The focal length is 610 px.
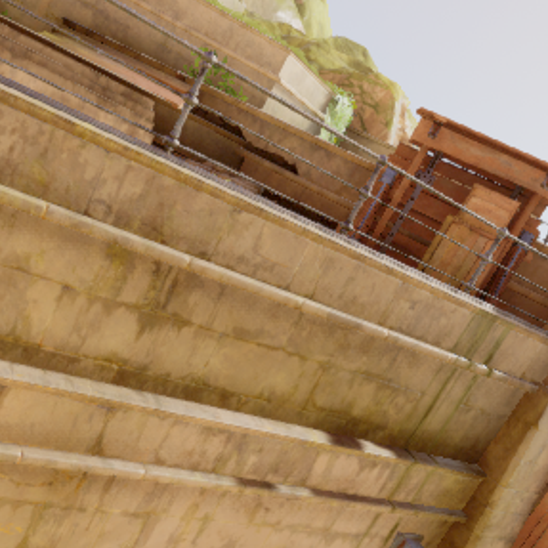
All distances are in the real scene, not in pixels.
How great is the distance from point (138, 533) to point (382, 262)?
153 inches

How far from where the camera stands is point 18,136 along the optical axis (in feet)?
14.4

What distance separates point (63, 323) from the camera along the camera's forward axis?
202 inches

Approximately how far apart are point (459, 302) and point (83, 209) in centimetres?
468

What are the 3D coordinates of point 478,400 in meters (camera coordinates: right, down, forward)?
(2.71, 1.74, 8.60)

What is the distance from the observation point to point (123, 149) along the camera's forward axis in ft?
15.8

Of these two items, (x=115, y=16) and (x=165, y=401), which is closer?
(x=165, y=401)

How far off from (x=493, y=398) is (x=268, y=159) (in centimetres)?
496

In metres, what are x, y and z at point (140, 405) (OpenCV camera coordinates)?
(-1.27, 1.24, 5.55)

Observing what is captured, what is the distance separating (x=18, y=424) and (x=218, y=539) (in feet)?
9.85

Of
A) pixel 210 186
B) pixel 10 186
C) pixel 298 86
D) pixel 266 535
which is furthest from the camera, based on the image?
pixel 298 86

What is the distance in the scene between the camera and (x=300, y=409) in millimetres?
6988

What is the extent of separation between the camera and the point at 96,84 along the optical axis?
8.67 meters

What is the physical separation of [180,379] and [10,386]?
170cm

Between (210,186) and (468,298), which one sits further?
(468,298)

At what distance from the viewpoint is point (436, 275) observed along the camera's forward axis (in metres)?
8.87

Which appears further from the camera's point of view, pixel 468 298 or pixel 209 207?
pixel 468 298

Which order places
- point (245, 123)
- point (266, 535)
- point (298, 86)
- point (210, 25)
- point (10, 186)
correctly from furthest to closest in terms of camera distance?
1. point (298, 86)
2. point (210, 25)
3. point (245, 123)
4. point (266, 535)
5. point (10, 186)

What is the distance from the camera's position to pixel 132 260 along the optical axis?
17.2ft

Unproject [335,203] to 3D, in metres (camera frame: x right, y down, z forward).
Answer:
(0.92, -1.10, 10.14)

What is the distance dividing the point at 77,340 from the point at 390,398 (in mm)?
4102

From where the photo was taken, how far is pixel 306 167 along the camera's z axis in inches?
401

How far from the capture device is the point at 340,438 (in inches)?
291
